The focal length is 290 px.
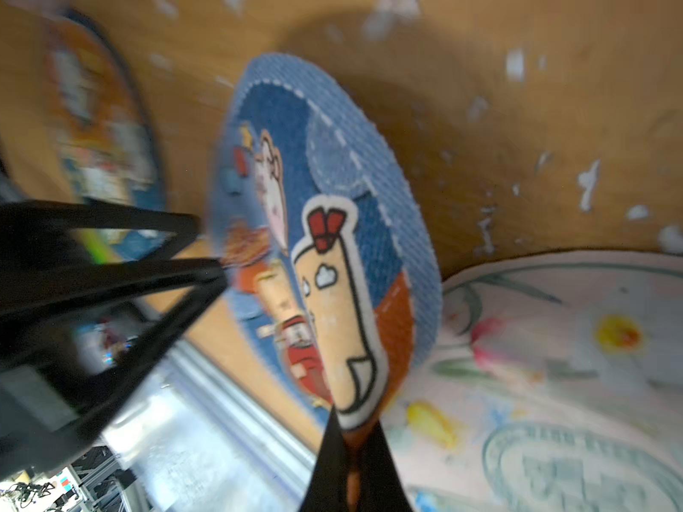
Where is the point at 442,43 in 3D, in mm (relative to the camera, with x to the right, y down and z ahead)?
(31, -61, 88)

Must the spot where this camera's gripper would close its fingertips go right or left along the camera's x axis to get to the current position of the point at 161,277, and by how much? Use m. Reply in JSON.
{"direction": "left", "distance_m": 0.077}

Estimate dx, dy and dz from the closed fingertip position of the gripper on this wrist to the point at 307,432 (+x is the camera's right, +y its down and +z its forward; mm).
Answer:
(-25, 64, 104)

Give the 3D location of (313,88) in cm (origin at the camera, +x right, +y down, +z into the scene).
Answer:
(-0.8, -4.3, 8.0)

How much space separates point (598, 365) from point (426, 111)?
0.10 m

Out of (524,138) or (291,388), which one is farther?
(291,388)

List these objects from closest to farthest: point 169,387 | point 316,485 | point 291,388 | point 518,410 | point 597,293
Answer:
point 316,485 < point 597,293 < point 518,410 < point 291,388 < point 169,387

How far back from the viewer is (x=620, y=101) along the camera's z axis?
0.07 m

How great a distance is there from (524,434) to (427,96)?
0.12m

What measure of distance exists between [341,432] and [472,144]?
0.09 meters

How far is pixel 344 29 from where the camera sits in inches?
4.01

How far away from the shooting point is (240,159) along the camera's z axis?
140 millimetres

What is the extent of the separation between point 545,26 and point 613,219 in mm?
52

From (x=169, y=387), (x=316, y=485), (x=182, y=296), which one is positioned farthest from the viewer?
(x=169, y=387)

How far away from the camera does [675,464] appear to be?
89 mm

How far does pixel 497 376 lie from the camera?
0.11 m

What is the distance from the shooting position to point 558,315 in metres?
0.09

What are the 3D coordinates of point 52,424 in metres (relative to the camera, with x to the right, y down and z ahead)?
(-0.097, 0.053, 0.097)

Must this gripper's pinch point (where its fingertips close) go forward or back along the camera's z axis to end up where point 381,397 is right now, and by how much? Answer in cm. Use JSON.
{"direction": "back", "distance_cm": 2.6}

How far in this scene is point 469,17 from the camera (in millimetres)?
82

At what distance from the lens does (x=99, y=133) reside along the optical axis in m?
0.22

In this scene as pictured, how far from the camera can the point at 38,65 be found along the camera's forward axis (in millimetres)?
246

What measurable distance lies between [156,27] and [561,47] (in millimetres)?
185

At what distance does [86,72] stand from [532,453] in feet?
1.09

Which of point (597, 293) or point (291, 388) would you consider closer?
point (597, 293)

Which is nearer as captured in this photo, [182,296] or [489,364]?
[489,364]

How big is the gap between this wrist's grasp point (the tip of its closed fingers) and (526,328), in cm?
6.9
